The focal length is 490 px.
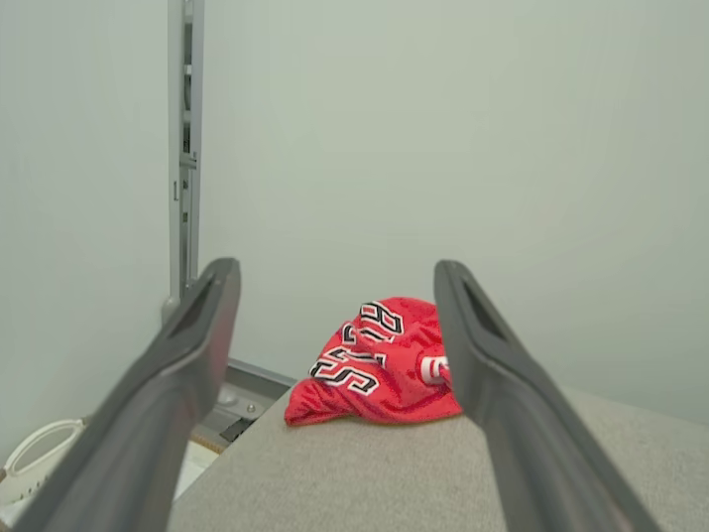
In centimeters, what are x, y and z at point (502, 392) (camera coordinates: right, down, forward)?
(2.4, 2.0, 8.0)

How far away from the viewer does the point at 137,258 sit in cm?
80.2

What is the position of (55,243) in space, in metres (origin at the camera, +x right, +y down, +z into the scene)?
(-0.415, -0.031, 0.639)

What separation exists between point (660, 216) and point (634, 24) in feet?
0.880

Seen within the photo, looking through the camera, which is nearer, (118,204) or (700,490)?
(700,490)

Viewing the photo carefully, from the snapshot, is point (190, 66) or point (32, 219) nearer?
point (32, 219)

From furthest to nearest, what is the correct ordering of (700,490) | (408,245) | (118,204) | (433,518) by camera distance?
(408,245), (118,204), (700,490), (433,518)

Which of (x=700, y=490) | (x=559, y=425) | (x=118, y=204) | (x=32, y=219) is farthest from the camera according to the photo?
(x=118, y=204)

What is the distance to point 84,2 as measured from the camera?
599mm

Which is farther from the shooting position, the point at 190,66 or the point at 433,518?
the point at 190,66

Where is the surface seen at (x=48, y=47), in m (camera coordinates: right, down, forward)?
(-0.384, -0.275, 0.565)

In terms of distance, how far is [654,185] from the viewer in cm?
69.7

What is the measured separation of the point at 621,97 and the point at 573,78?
2.71 inches

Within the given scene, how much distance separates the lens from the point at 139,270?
813mm

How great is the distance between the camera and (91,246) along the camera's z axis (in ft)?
2.311

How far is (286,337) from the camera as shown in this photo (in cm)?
98.8

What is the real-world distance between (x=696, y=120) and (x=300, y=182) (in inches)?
23.74

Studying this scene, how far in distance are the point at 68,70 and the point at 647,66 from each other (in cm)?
77.8

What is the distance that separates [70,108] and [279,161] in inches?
14.26

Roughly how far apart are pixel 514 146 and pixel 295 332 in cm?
53.4

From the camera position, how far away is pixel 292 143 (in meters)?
0.867

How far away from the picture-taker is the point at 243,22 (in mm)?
835

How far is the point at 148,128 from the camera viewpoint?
0.764 metres
